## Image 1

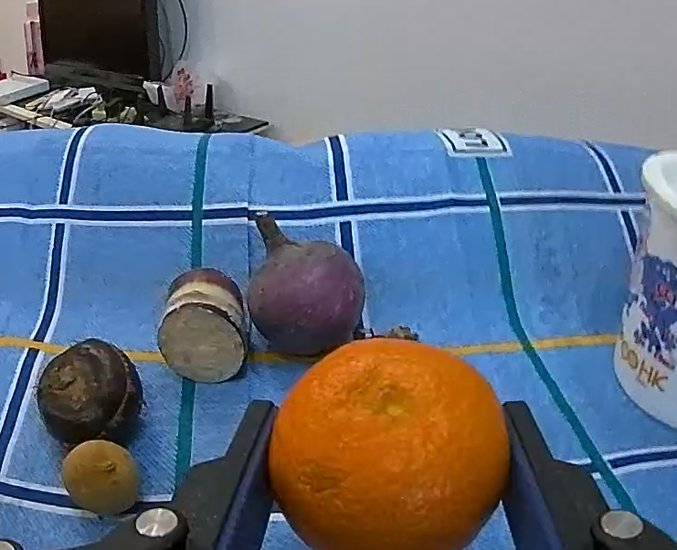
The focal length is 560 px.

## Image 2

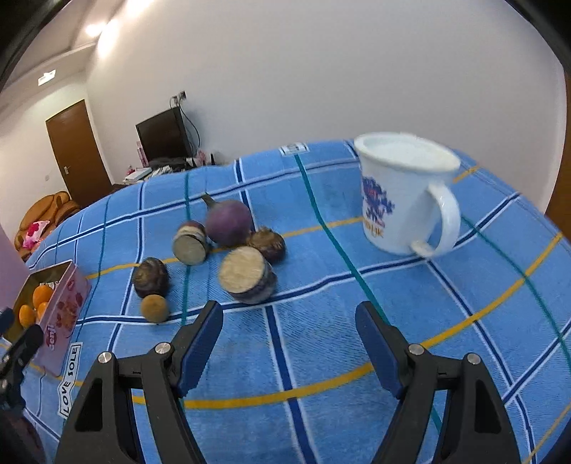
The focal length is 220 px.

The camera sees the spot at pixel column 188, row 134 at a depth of 148.5 centimetres.
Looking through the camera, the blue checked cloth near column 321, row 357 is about 13.0 centimetres away.
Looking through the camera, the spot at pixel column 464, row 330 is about 12.0 centimetres away.
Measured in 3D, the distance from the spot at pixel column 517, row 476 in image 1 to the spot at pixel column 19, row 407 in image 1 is 20.5 centimetres.
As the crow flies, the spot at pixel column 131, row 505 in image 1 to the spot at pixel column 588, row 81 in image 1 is 114.0 centimetres.
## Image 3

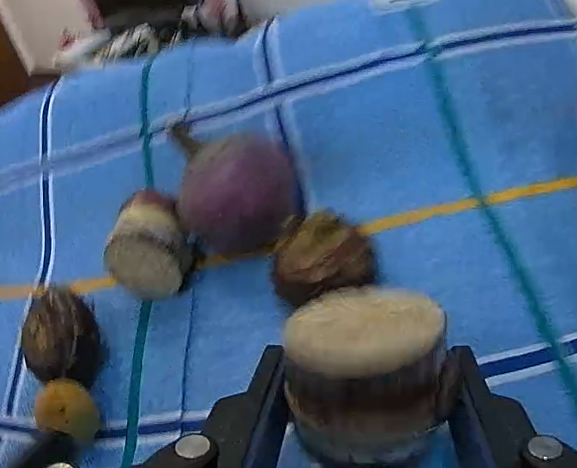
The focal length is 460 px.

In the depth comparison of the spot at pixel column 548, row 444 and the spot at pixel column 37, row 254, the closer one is the spot at pixel column 548, row 444.
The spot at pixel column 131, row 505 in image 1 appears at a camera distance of 17.1 centimetres.
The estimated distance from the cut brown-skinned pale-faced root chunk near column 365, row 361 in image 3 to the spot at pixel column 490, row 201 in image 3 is 12.5 centimetres.
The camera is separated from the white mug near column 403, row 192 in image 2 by 15.0 centimetres.
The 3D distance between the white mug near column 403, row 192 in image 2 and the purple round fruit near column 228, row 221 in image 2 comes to 16.2 centimetres.
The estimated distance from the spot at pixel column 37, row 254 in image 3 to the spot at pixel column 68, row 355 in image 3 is 10.8 centimetres.
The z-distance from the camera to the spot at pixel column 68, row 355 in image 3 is 17.2 centimetres.
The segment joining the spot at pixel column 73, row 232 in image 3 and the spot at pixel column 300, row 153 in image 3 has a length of 14.0 centimetres.
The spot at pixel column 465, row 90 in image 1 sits 120.2 centimetres from the camera.
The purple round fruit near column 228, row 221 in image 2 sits 21.2 centimetres from the camera.
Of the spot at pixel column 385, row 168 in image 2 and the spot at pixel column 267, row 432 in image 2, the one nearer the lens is the spot at pixel column 267, row 432 in image 2.
